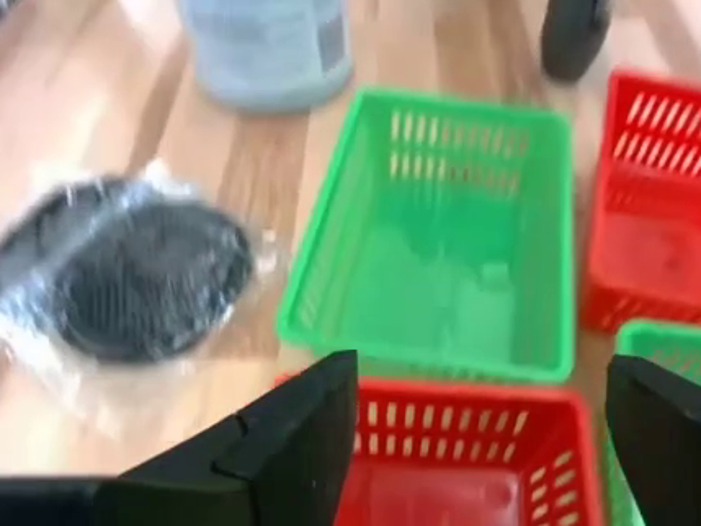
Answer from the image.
[request] If the small bottle were picked up and set down at the green basket @ (428, 286), which way would it have moved across the image: left or right?
[reply] Right.
[request] With respect to the picture, does the small bottle head down or up to reach the green basket @ (428, 286)?
[reply] Down.
